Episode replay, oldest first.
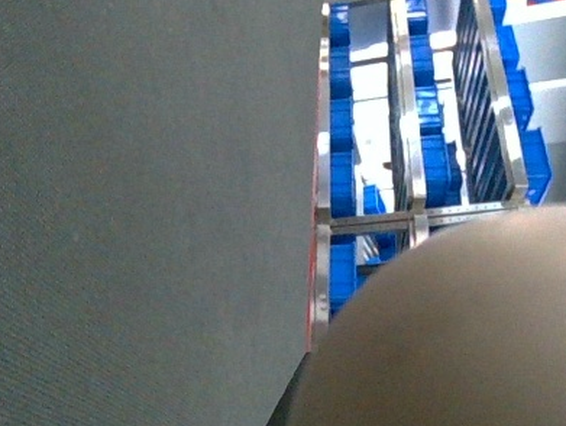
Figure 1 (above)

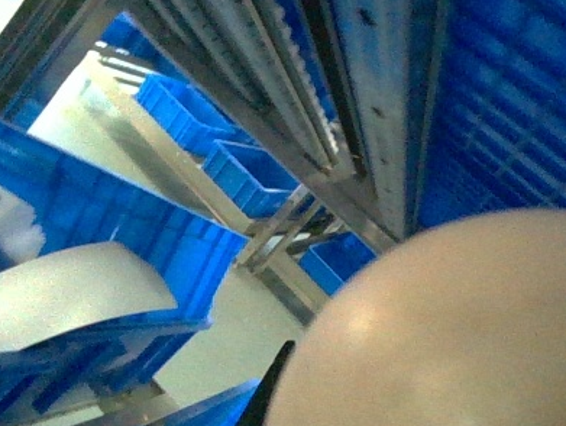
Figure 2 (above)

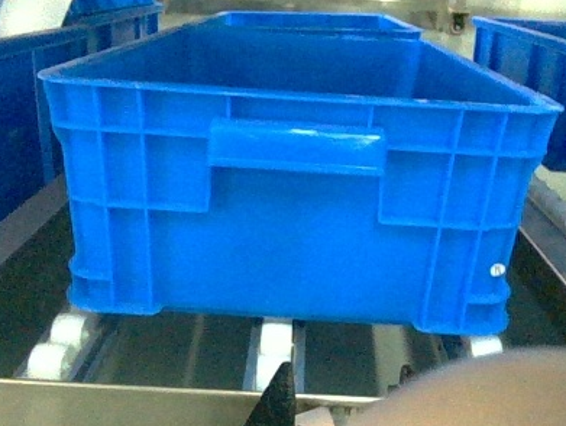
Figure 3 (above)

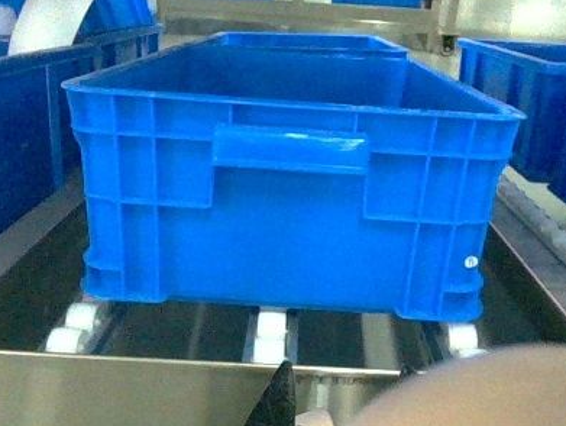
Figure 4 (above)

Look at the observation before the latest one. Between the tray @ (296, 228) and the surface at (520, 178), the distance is 142 mm.
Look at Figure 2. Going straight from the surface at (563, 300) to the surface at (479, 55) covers 203 mm.
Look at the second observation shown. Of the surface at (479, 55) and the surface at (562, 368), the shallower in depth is the surface at (562, 368).
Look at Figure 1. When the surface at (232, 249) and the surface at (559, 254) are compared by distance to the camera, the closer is the surface at (559, 254).
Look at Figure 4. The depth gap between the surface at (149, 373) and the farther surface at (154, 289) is 83 mm.
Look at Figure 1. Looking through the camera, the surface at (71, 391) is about 283 mm away.
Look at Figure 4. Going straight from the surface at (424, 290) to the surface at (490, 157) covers 110 mm.
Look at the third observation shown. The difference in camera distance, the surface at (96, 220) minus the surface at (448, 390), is 303 mm.
